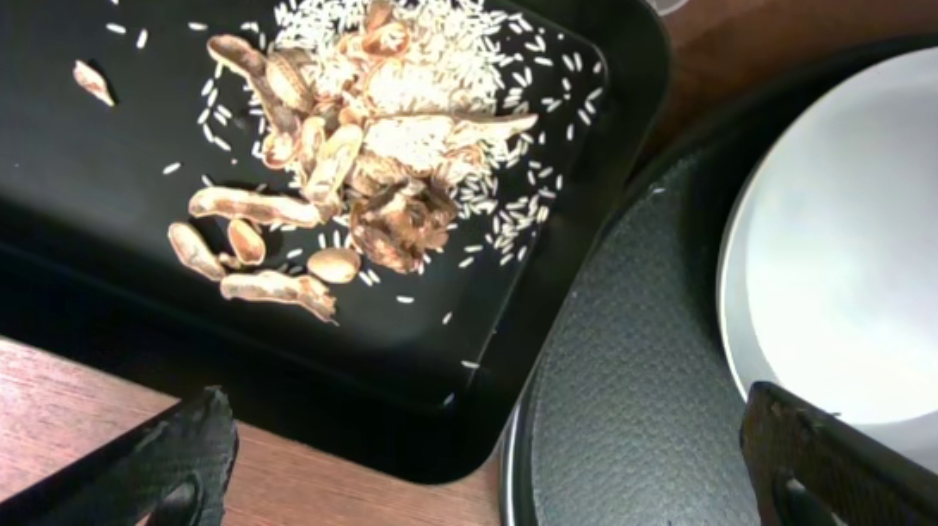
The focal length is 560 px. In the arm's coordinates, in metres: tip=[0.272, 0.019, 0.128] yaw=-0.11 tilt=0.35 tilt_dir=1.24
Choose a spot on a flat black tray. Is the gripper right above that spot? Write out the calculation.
Flat black tray: at (45, 11)
Where the gripper would land: (464, 261)
Error right in the picture ~ -0.154 m
Error up in the picture ~ 0.095 m
Picture right, in the arm's axes = (cos(yaw), sin(yaw)) = (cos(-0.11), sin(-0.11)) = (0.994, -0.110)
Picture up, in the arm's axes = (-sin(yaw), cos(yaw)) = (0.110, 0.994)
Move = error right * picture right + error up * picture up = -0.154 * (0.994, -0.110) + 0.095 * (0.110, 0.994) = (-0.143, 0.111) m
Target = tip + move = (0.272, 0.019) + (-0.143, 0.111) = (0.129, 0.130) m
Distance to move = sqrt((-0.143)**2 + 0.111**2) = 0.181 m
Lined up (within 0.02 m)? 0.181 >= 0.02, so no
